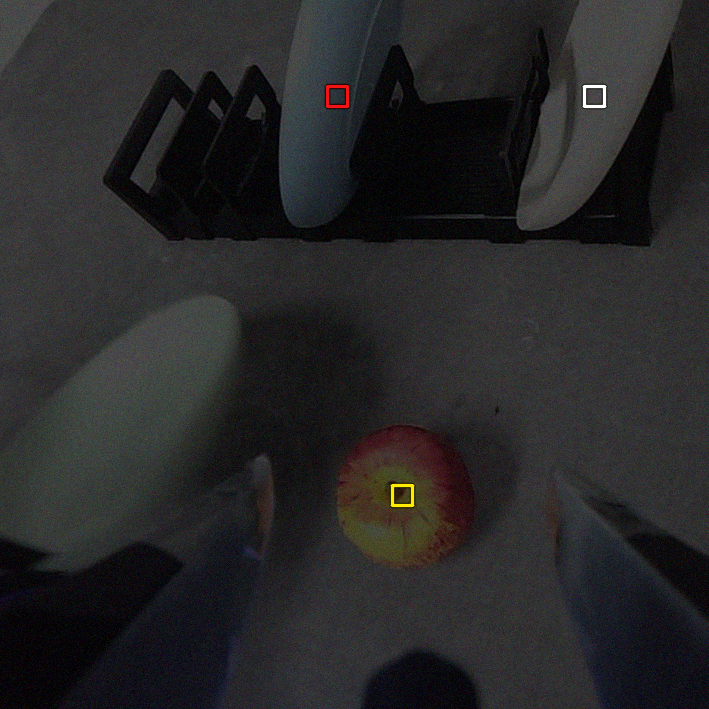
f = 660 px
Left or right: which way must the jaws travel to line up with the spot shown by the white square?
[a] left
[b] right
b
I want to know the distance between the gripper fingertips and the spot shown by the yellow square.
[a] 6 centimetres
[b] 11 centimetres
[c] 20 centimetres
c
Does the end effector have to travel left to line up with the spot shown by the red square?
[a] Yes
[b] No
a
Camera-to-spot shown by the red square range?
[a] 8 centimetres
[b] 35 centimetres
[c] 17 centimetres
b
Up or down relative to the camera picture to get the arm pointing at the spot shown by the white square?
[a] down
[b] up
b
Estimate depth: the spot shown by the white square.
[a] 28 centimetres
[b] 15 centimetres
a
